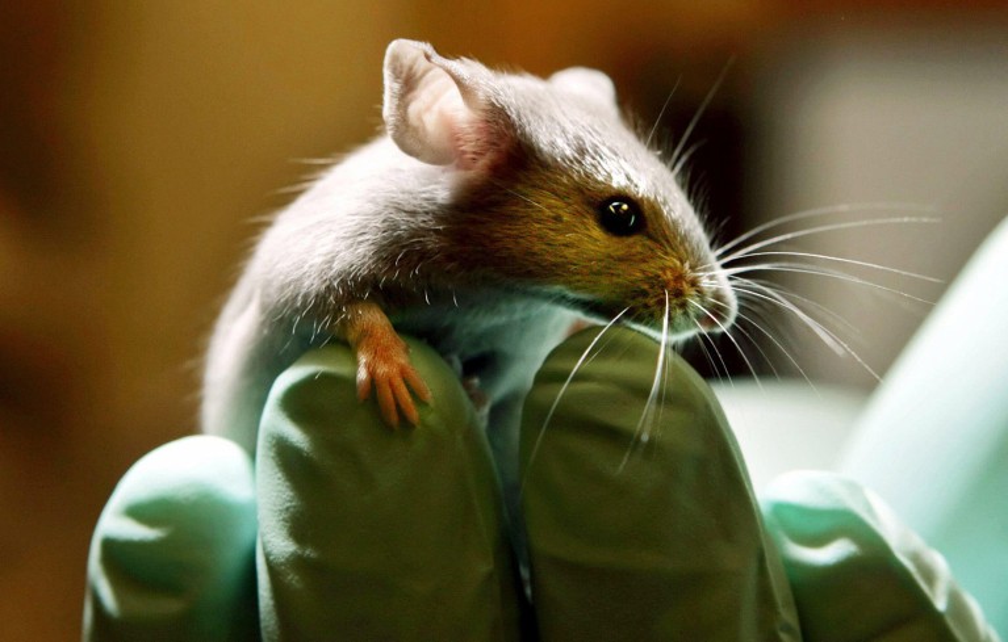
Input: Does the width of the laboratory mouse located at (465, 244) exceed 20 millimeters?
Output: Yes
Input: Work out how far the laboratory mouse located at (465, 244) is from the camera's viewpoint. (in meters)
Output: 0.111 meters
